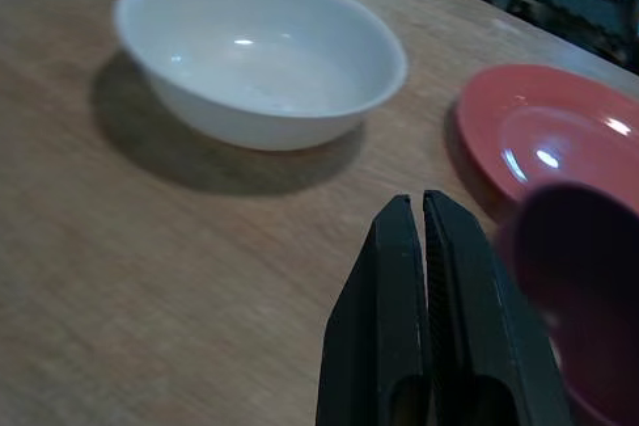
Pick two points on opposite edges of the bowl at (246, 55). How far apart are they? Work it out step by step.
True size: about 14.1 cm
Edges: (115, 22), (394, 92)
Size in the image = sqrt((394 - 115)^2 + (92 - 22)^2) = 288 px
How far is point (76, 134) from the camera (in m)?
0.259
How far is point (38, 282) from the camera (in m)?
0.198
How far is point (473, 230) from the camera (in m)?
0.088
